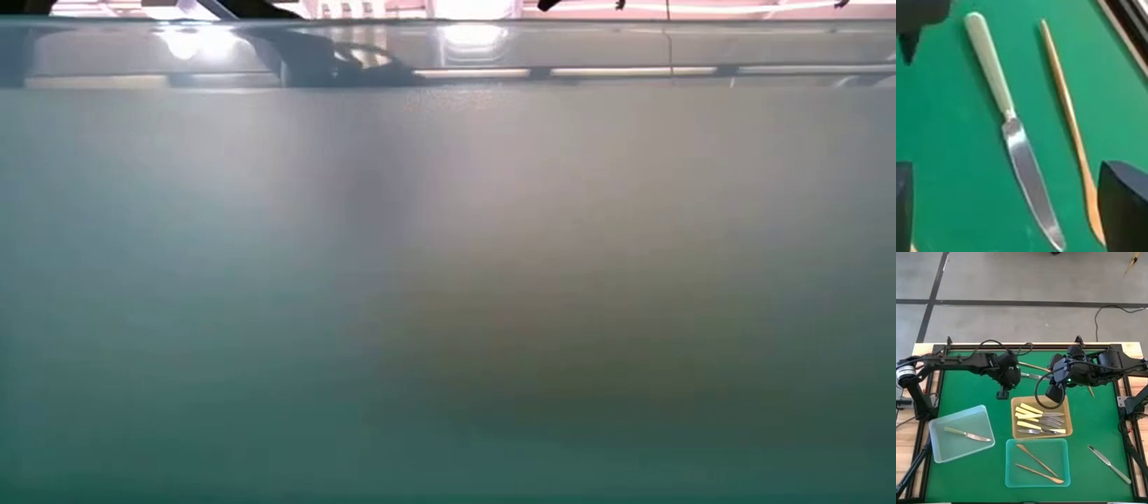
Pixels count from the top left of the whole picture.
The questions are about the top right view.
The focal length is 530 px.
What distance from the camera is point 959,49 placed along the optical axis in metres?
0.474

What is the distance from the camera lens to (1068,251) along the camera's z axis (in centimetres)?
44.7

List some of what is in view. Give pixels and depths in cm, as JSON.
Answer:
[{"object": "cream-handled knife", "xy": [1016, 146], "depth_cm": 45.9}]

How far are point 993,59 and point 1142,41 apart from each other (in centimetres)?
15.5

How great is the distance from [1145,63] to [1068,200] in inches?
6.41

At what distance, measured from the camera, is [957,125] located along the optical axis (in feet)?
1.485

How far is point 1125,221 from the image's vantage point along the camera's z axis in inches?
3.94

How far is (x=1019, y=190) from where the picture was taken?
45.1 cm

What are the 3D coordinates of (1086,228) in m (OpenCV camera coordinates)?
(0.053, 0.085, 0.458)

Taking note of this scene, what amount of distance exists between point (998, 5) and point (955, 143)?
0.468 feet

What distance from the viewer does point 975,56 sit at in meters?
0.478

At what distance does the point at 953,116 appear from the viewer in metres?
0.454

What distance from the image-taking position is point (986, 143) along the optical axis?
455mm

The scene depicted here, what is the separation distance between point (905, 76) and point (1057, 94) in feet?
0.453

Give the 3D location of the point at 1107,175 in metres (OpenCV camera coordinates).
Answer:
(0.017, 0.010, 0.110)
